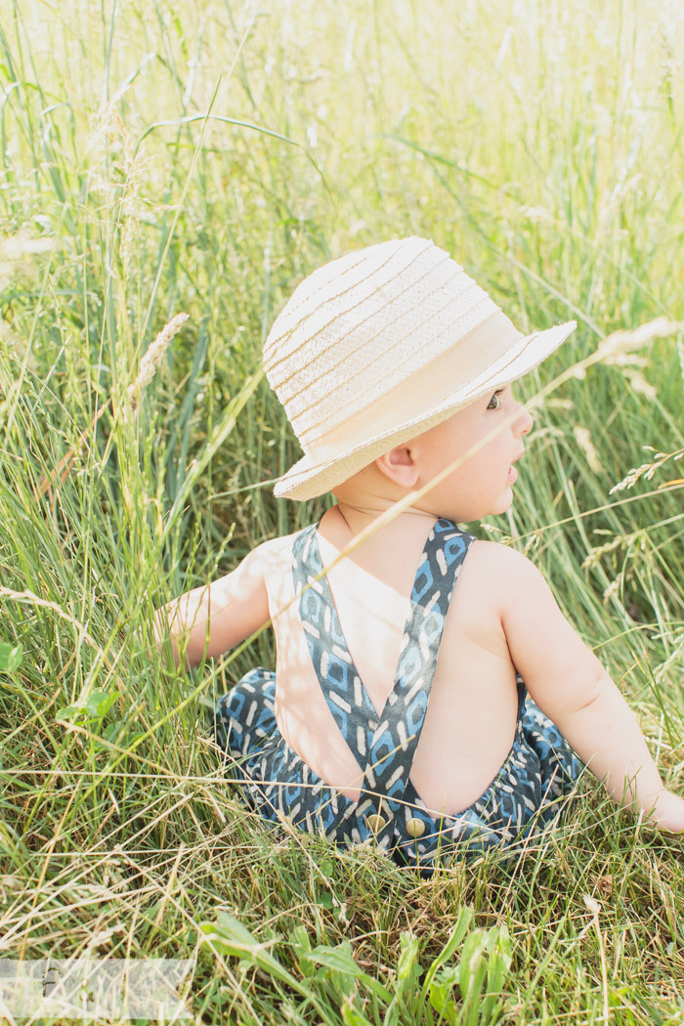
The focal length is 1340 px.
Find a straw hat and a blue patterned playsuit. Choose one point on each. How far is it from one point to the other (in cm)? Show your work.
Straw hat: at (387, 355), depth ≈ 92.9 cm
Blue patterned playsuit: at (388, 732), depth ≈ 92.6 cm
Difference across the image ≈ 26.1 cm
Depth difference = 92.9 - 92.6 = 0.3 cm
Total distance = sqrt(difference across the image^2 + depth difference^2) = sqrt(26.1^2 + 0.3^2) = 26.1 cm
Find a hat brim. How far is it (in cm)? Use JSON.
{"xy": [382, 443], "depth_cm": 92.6}
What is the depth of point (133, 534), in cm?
89.6
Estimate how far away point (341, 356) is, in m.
0.937
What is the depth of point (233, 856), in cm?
91.5
